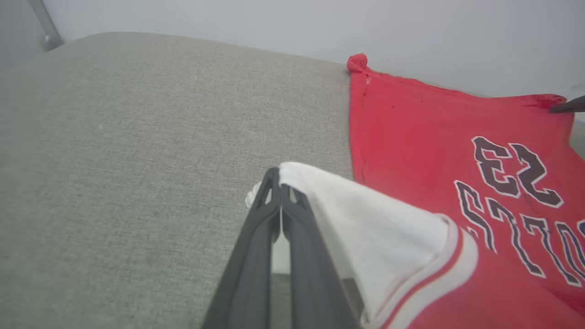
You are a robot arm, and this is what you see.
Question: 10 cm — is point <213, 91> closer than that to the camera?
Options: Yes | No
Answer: No

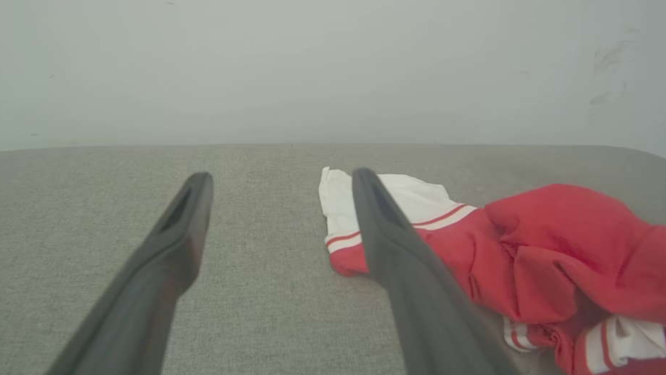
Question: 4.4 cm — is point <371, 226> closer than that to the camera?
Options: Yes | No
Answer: No

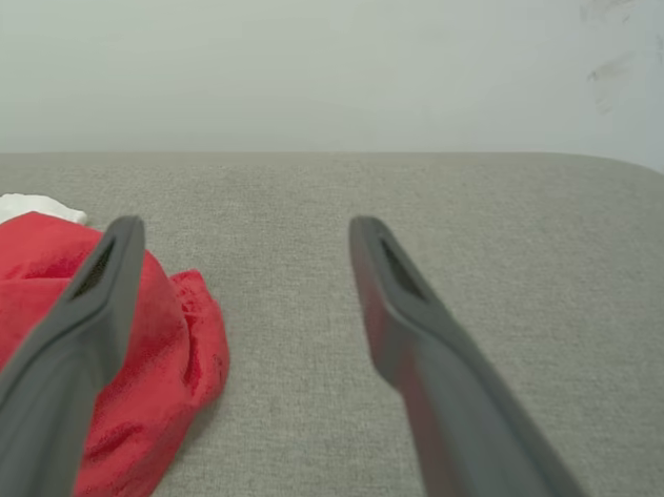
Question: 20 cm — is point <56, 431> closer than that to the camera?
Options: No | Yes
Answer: Yes

